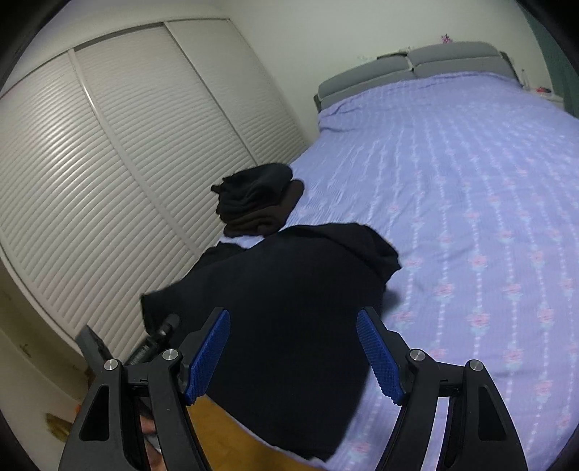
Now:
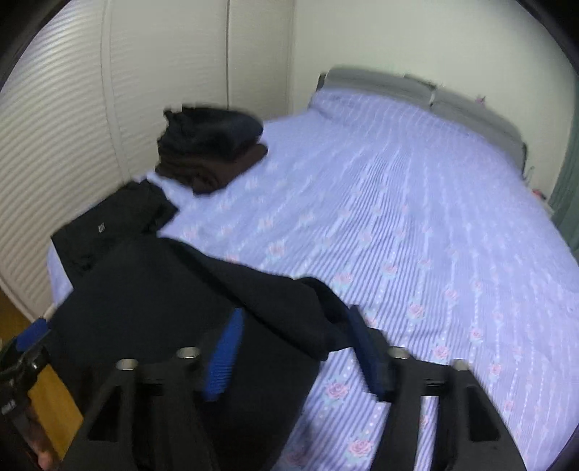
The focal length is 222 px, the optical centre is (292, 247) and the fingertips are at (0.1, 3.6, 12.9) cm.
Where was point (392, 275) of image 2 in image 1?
[421, 224]
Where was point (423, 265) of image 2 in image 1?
[443, 206]
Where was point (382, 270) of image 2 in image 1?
[412, 224]
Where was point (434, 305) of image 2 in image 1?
[460, 230]
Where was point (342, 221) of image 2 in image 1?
[374, 207]
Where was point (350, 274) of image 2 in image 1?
[390, 238]
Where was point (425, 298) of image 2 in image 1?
[450, 227]
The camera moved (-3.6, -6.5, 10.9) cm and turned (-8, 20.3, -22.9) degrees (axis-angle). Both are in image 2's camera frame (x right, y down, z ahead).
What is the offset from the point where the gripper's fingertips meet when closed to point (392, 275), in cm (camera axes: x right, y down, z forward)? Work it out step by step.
Same point in image 1: (421, 224)
Lens distortion: too large to triangulate
Depth ≈ 28.9 cm
Right of the camera ≈ 14.2 cm
Down from the camera ≈ 3.8 cm
From the fingertips = (right, down, depth) − fingertips = (14.2, 3.8, 28.9) − (0.1, 3.6, 12.9) = (14.1, 0.2, 16.0) cm
Would closing now pinch that exact spot? no
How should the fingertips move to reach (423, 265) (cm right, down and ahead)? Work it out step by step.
Same point in image 1: (443, 206)
Lens distortion: too large to triangulate
Depth ≈ 30.1 cm
Right of the camera ≈ 20.4 cm
Down from the camera ≈ 2.7 cm
From the fingertips = (right, down, depth) − fingertips = (20.4, 2.7, 30.1) − (0.1, 3.6, 12.9) = (20.3, -0.9, 17.2) cm
Would closing now pinch that exact spot? no
